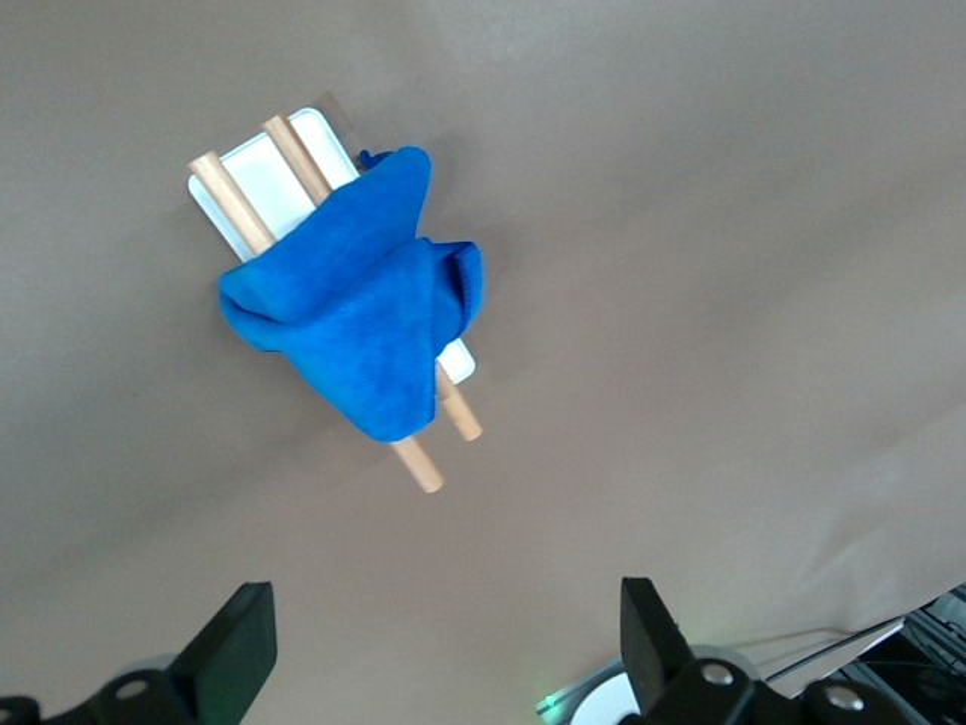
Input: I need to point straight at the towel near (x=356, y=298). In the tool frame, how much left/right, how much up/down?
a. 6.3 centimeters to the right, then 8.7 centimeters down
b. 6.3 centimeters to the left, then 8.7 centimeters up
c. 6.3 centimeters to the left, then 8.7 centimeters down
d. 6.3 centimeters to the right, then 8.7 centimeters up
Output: b
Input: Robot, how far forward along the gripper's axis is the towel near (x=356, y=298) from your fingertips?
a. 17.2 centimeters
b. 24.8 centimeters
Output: a
